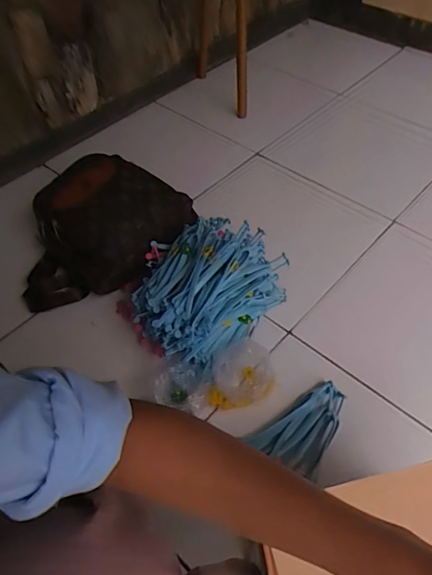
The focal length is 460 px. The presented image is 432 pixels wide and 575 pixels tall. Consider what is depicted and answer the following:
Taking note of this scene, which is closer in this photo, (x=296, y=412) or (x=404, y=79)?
(x=296, y=412)

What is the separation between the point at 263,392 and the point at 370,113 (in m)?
0.90

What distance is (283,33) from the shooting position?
1.47m

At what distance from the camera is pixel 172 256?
812mm

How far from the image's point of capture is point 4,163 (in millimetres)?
1050

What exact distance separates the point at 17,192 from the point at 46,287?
0.30 meters

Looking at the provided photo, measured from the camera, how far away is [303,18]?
4.803 feet

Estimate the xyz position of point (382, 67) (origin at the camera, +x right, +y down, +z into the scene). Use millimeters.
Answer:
(507, -669, 1395)

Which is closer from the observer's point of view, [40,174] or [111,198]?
[111,198]

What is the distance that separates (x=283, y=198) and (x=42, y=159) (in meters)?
0.59

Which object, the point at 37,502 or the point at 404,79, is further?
the point at 404,79

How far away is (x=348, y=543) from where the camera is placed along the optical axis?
227mm

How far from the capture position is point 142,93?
1185 millimetres

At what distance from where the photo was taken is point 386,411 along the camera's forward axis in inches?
29.83

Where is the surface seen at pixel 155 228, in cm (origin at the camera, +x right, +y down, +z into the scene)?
(-10.9, -10.7, 82.8)

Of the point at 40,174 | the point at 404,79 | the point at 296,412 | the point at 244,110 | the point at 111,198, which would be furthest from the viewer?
the point at 404,79

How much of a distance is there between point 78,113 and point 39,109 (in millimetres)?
96

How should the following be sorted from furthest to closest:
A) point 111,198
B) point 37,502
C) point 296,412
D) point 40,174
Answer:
1. point 40,174
2. point 111,198
3. point 296,412
4. point 37,502

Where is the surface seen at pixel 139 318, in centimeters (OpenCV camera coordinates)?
(-13.3, 5.4, 79.7)

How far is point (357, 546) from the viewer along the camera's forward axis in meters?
0.23

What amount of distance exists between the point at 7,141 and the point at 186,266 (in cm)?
59.6

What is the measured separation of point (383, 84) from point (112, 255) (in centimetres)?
103.2

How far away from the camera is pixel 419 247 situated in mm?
974
